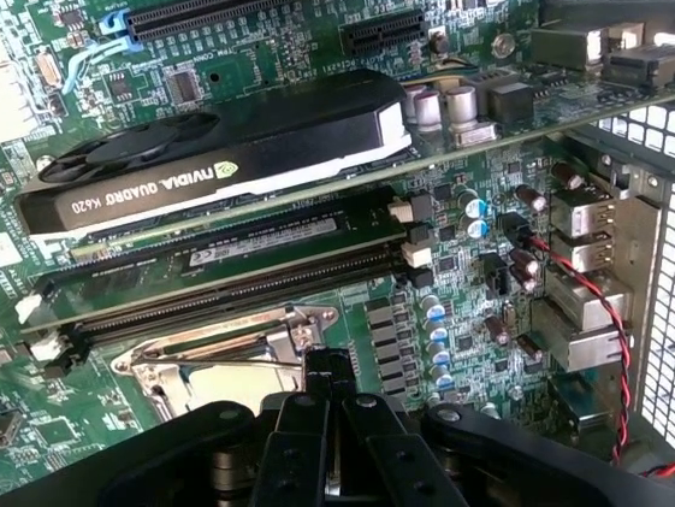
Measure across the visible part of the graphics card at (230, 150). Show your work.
Actual span ≈ 8.6 cm
Opposite edges: (15, 207), (402, 106)
Span in the image = √((402 - 15)² + (207 - 106)²) = 400 px
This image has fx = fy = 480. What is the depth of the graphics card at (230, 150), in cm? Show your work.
Distance = focal length · actual span / span in the image = 480 · 8.6 / 400 = 10.3 cm
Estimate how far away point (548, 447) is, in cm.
8.6
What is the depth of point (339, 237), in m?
0.158
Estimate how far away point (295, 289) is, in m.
0.191
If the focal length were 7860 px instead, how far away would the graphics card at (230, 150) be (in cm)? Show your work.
Distance = focal length · actual span / span in the image = 7860 · 8.6 / 400 = 169.0 cm
